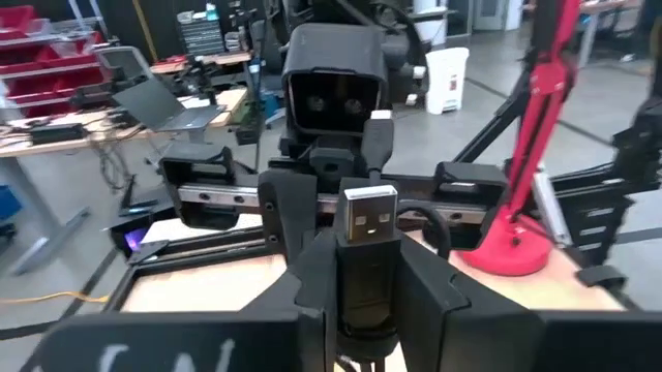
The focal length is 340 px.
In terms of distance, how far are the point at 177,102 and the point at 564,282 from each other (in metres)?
1.986

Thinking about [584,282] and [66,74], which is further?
[66,74]

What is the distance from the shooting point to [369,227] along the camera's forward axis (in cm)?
9.0

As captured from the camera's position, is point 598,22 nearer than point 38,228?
No

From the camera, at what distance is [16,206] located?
264.6 cm

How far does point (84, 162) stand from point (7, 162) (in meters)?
1.694

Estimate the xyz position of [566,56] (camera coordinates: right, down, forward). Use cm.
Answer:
(25.1, -14.4, 35.8)

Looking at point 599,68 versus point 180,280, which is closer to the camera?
point 180,280

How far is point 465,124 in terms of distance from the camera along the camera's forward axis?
3469mm

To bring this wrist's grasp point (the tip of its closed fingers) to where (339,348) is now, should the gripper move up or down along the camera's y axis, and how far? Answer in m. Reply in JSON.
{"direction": "down", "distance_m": 0.028}

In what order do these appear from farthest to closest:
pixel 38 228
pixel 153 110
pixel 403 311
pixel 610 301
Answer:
pixel 38 228 > pixel 153 110 > pixel 610 301 > pixel 403 311

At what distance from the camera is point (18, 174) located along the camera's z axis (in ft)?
7.111

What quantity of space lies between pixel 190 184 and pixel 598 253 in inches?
30.67

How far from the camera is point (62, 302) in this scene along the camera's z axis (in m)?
1.847

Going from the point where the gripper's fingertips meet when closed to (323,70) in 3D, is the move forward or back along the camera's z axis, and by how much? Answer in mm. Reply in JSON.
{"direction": "forward", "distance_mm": 37}

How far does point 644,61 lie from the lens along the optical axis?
452.8 cm

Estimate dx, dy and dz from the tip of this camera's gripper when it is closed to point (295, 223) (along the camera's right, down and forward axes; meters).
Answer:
(-0.028, -0.003, 0.049)

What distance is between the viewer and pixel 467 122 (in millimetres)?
3519

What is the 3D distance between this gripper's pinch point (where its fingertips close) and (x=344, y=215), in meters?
0.024

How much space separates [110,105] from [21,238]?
134.8cm

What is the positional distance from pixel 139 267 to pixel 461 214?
613 mm

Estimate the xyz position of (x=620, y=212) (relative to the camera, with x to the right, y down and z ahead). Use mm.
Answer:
(557, 45, 644)

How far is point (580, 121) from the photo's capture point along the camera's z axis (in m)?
3.166

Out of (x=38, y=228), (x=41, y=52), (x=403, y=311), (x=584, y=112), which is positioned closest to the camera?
(x=403, y=311)

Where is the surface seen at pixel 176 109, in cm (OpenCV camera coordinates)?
(-87.5, -44.5, 185.3)

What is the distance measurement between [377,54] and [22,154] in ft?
7.428

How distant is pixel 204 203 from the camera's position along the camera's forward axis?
0.200 m
